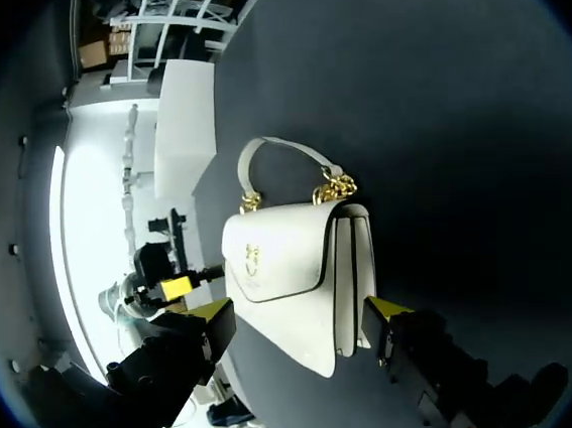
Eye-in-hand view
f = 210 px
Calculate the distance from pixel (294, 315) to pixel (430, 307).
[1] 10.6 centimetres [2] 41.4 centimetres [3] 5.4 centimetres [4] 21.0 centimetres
[1]
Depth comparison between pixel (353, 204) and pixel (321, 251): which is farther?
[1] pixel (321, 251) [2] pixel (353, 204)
[2]
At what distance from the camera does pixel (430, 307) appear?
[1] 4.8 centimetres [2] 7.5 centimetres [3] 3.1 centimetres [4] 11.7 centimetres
[4]
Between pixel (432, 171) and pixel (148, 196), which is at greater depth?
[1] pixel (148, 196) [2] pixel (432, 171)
[1]
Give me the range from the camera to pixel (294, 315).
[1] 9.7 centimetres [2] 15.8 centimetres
[2]
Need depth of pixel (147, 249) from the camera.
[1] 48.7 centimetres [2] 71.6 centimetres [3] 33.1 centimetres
[3]
